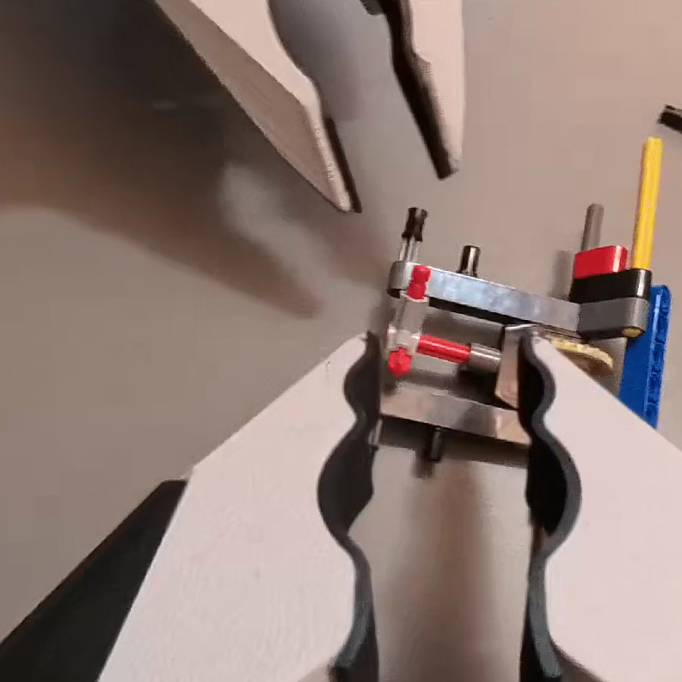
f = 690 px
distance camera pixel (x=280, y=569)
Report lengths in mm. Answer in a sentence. Pixel (x=280, y=569) sits about 80 millimeters away.
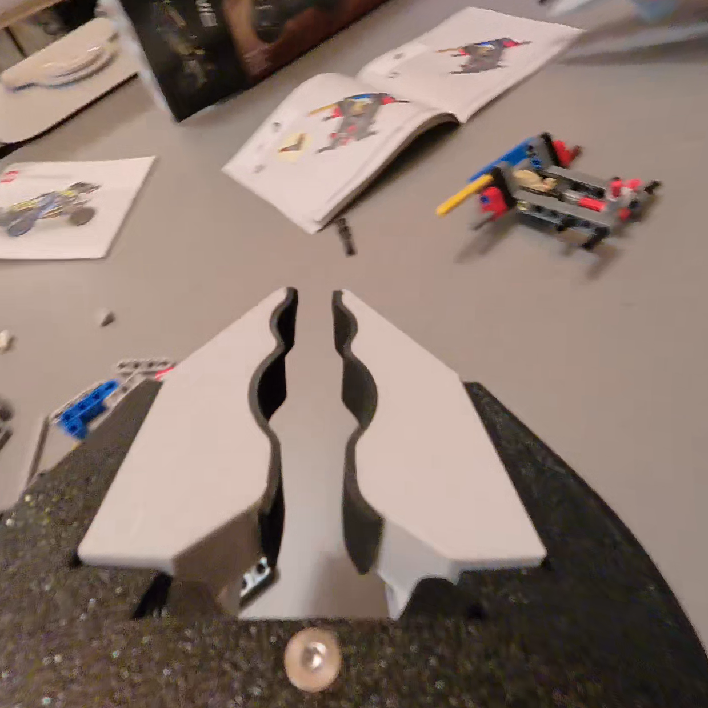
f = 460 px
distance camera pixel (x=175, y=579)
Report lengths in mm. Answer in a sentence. Pixel (x=175, y=579) sits about 61 millimeters away.
